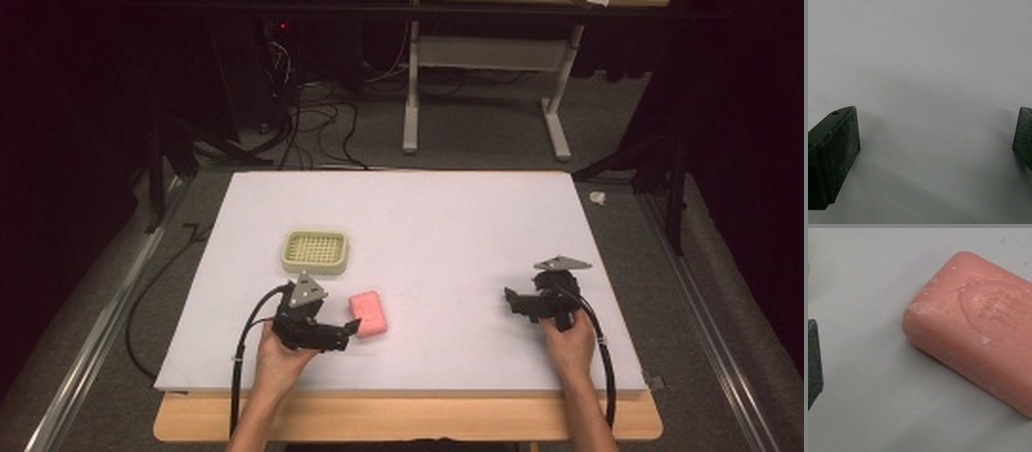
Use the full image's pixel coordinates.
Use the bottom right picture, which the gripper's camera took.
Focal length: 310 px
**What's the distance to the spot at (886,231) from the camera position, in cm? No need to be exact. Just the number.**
20

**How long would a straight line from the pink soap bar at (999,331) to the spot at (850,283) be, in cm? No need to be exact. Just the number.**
9

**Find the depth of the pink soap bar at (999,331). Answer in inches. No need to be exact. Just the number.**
5

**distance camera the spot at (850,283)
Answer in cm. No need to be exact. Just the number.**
18

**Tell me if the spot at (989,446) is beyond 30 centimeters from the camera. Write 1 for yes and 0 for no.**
0

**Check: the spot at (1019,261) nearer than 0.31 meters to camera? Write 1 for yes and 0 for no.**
1

